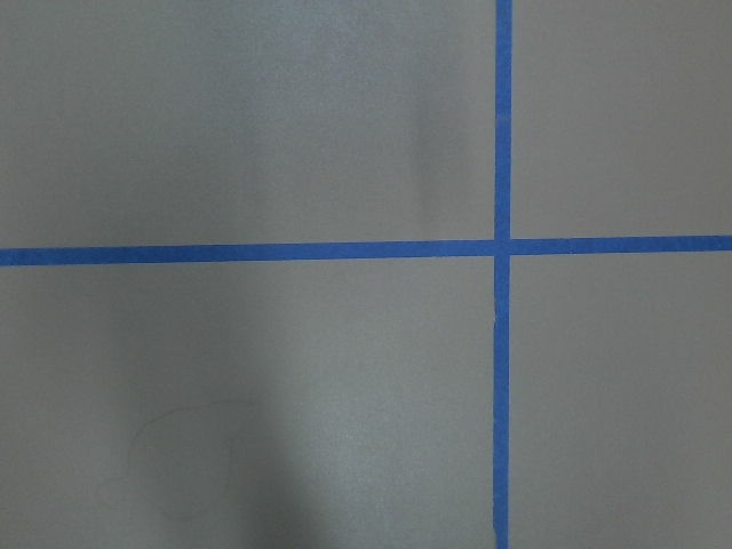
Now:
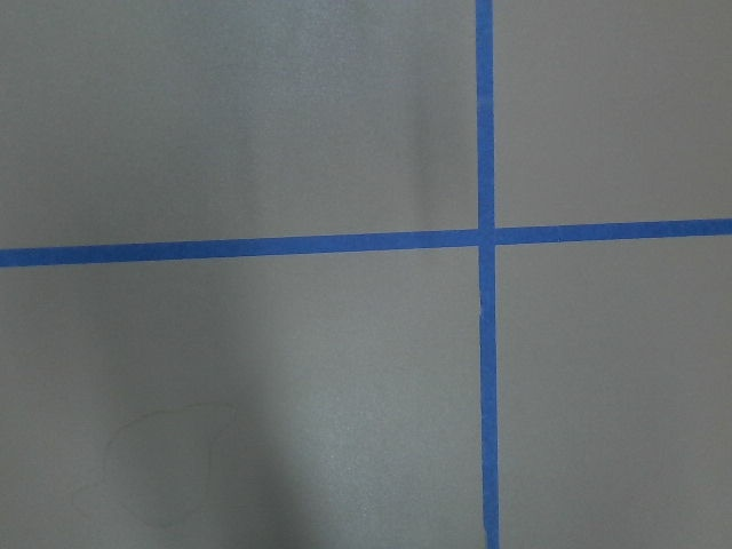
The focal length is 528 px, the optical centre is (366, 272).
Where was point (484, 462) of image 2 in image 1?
[495, 465]
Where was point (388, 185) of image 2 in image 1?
[408, 196]
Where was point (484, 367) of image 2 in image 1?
[497, 373]
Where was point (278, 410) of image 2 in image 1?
[298, 409]
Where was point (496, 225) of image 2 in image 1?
[512, 236]
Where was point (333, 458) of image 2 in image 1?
[349, 457]
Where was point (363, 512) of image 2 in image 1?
[377, 511]
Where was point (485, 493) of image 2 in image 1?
[495, 495]
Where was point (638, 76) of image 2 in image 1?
[650, 96]
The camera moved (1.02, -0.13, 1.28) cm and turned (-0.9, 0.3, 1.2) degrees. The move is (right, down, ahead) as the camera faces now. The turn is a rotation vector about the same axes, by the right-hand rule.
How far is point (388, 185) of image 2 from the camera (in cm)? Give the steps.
Same point in image 1: (408, 196)
Lens distortion: small
Corrected for the turn = (408, 196) rotated by (0.9, -0.3, -1.2) degrees = (404, 187)
Disparity in x = 404 - 388 = 16 px
Pixels from centre = 404 - 366 = 38 px
Depth = (focal length * move right - pixels from centre * move ahead) / disparity = (528 * 1.02 - 38 * 1.28) / 16 = (538.56 - 48.64) / 16 = 489.92 / 16 = 30.6 cm
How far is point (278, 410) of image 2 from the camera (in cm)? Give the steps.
Same point in image 1: (298, 409)
Lens distortion: small
Corrected for the turn = (298, 409) rotated by (0.9, -0.3, -1.2) degrees = (298, 402)
Disparity in x = 298 - 278 = 20 px
Pixels from centre = 298 - 366 = -68 px
Depth = (focal length * move right - pixels from centre * move ahead) / disparity = (528 * 1.02 - (-68) * 1.28) / 20 = (538.56 - (-87.04)) / 20 = 625.6 / 20 = 31.3 cm
